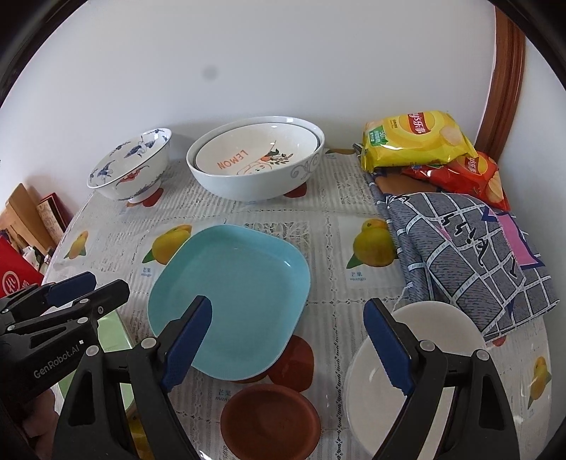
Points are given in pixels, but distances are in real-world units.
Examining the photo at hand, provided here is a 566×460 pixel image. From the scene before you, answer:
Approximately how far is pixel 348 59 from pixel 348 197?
0.255m

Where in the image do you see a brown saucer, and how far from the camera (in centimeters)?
[272,421], 12.4 centimeters

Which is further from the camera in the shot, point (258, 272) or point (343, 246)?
point (343, 246)

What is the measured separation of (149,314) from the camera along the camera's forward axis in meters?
0.166

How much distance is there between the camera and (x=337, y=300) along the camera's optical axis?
20.2 cm

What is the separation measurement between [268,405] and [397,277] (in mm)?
178

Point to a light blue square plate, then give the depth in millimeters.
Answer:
[230, 294], 206 millimeters

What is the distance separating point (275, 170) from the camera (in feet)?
0.728

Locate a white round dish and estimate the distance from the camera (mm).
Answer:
(443,328), 129 mm

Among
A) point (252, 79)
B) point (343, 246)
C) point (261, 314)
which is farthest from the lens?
point (252, 79)

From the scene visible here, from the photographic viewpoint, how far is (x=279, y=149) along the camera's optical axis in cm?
34.7

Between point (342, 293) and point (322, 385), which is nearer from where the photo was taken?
point (322, 385)

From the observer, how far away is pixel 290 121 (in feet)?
1.081

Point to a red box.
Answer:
(17, 279)

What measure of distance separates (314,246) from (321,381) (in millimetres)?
142

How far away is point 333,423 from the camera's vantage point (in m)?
0.130

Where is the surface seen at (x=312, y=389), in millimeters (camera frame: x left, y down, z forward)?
(-21, 124, 152)

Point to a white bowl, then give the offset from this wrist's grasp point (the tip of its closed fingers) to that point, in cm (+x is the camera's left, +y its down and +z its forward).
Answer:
(255, 177), offset (3.5, -10.5, 9.3)

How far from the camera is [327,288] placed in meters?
0.211

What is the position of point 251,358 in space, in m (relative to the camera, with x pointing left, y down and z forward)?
(0.030, 0.098, 0.162)

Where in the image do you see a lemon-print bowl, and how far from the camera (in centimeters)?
(255, 151), 35.2 centimeters

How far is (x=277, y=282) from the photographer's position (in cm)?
21.0

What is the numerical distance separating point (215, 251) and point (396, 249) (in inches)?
8.05
